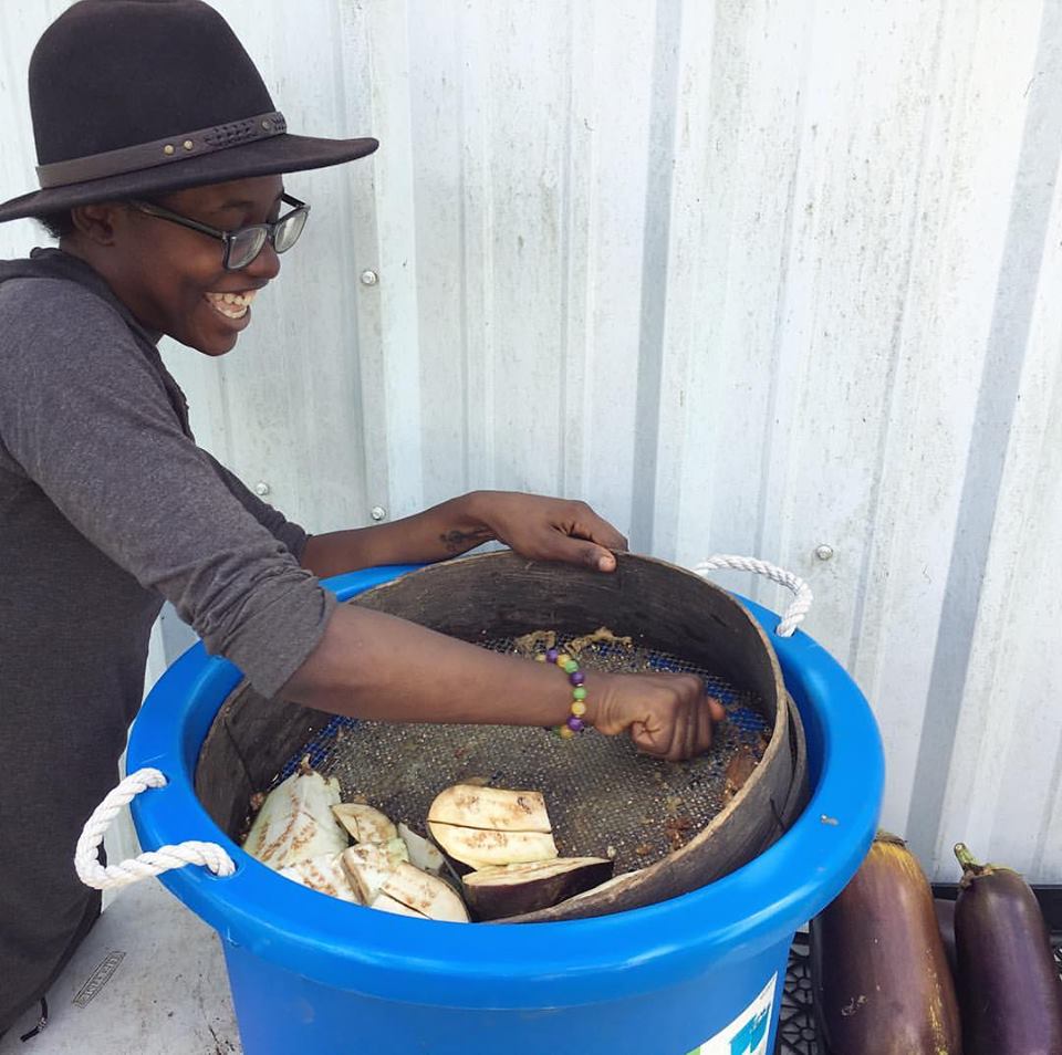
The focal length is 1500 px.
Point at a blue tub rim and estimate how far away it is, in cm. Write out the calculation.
Pixel: (520, 947)
Opposite edges: (144, 847), (863, 853)
Size in the image = √((863 - 144)² + (853 - 847)²) = 719 px
Actual size ≈ 50.2 cm
Distance from the camera = focal length × actual size / size in the image = 1500 × 50.2 / 719 = 104.7 cm
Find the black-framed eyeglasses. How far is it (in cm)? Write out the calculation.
Pixel: (245, 234)
Opposite edges: (129, 204), (298, 234)
Size in the image = √((298 - 129)² + (234 - 204)²) = 172 px
Actual size ≈ 13.9 cm
Distance from the camera = focal length × actual size / size in the image = 1500 × 13.9 / 172 = 121.2 cm
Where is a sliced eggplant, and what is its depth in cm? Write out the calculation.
Pixel: (532, 885)
Opposite edges: (465, 898), (613, 866)
Size in the image = √((613 - 465)² + (898 - 866)²) = 151 px
Actual size ≈ 11.6 cm
Distance from the camera = focal length × actual size / size in the image = 1500 × 11.6 / 151 = 115.2 cm
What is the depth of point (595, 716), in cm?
120.8
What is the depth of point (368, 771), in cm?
137.8
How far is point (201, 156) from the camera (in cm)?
114.4
